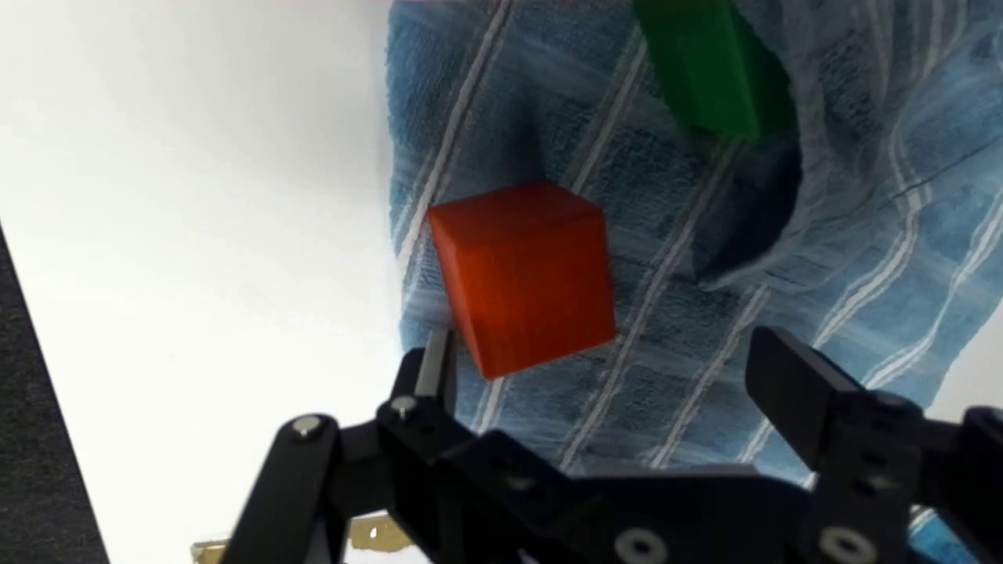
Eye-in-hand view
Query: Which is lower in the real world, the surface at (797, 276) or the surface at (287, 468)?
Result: The surface at (797, 276).
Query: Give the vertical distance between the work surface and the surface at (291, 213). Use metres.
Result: 0.000 m.
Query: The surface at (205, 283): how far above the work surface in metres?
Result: 0.000 m.
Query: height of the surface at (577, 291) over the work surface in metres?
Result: 0.055 m.
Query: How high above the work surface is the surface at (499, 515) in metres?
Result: 0.144 m.
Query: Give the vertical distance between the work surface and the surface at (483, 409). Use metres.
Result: 0.016 m.
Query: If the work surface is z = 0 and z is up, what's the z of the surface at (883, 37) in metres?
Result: 0.056 m.
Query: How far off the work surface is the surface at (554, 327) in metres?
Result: 0.055 m.
